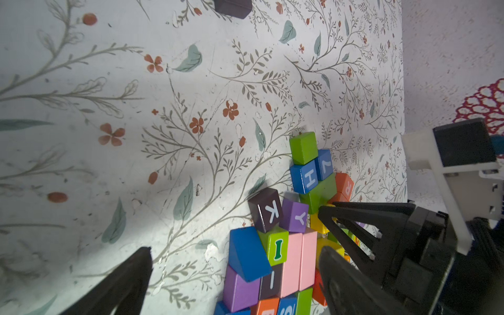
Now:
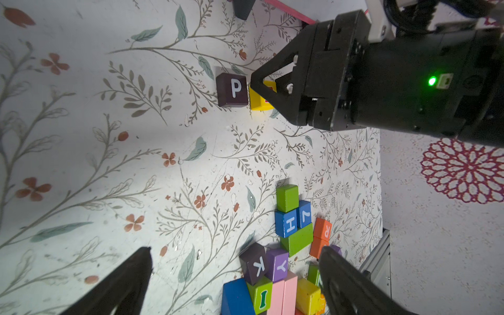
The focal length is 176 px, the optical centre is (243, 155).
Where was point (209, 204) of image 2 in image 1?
[209, 132]
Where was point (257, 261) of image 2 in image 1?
[270, 204]
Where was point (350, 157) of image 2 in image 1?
[372, 110]
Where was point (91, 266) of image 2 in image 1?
[55, 180]
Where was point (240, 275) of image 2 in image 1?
[250, 223]
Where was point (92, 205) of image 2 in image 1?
[51, 101]
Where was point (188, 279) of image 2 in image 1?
[186, 217]
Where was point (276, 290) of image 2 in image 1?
[293, 242]
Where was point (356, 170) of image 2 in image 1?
[378, 127]
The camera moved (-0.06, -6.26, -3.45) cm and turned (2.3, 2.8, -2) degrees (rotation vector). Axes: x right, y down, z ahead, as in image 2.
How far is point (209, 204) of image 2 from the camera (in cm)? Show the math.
Same point in image 1: (209, 132)
Lens distortion: small
Corrected for the turn = (209, 132) rotated by (-2.3, -2.8, 2) degrees = (201, 138)
Shift in y = 138 − 204 = -66 px
Pixels from centre = 138 − 155 = -17 px
Depth = (focal length × move down − pixels from centre × move ahead) / shift = (176 × (-6.26) − (-17) × (-3.45)) / (-66) = (-1101.76 − 58.65) / (-66) = -1160.41 / (-66) = 17.6 cm
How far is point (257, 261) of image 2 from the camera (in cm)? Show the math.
Same point in image 1: (270, 204)
Lens distortion: small, but non-square pixels can throw off triangulation
Estimated depth ≈ 20.7 cm
